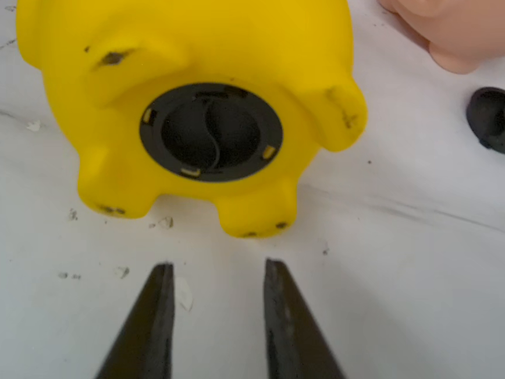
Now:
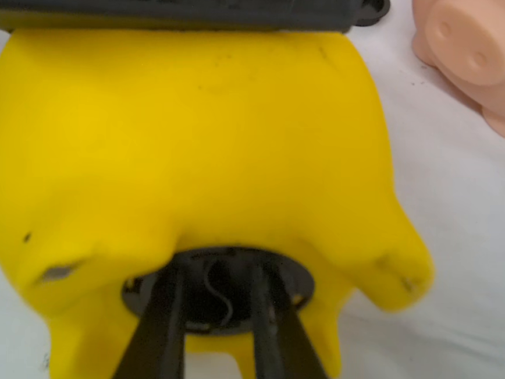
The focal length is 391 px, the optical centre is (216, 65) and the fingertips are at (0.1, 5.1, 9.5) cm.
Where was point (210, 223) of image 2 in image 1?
[215, 59]
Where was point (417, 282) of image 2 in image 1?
[354, 118]
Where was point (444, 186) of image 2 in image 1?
[394, 102]
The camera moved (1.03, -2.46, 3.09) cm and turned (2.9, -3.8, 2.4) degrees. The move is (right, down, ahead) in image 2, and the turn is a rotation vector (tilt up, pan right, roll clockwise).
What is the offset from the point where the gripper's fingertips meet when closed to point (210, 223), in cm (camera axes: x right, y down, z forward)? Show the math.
Same point in image 1: (215, 59)
Lens distortion: small
Without the rotation = (215, 59) rotated by (-2.9, 3.8, -2.4) degrees = (241, 78)
Disparity in y = 78 - 223 = -145 px
Pixels from centre = 78 - 65 = 13 px
Depth = (focal length · move down - pixels from centre · move ahead) / disparity = (391 · (-2.46) - 13 · 3.09) / (-145) = (-961.86 - 40.17) / (-145) = -1002.03 / (-145) = 6.9 cm
Right of the camera ≈ -0.1 cm
Down from the camera ≈ 2.6 cm
From the fingertips = (right, down, depth) - fingertips = (-0.1, 2.6, 6.9) - (0.1, 5.1, 9.5) = (-0.2, -2.5, -2.6) cm
Between the fingers? no
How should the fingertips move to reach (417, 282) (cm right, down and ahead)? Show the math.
Same point in image 1: (354, 118)
Lens distortion: small
Without the rotation = (354, 118) rotated by (-2.9, 3.8, -2.4) degrees = (388, 133)
Disparity in y = 133 - 282 = -149 px
Pixels from centre = 133 - 65 = 68 px
Depth = (focal length · move down - pixels from centre · move ahead) / disparity = (391 · (-2.46) - 68 · 3.09) / (-149) = (-961.86 - 210.12) / (-149) = -1171.98 / (-149) = 7.9 cm
Right of the camera ≈ 4.1 cm
Down from the camera ≈ 4.1 cm
From the fingertips = (right, down, depth) - fingertips = (4.1, 4.1, 7.9) - (0.1, 5.1, 9.5) = (4.0, -1.0, -1.6) cm
Between the fingers? maybe
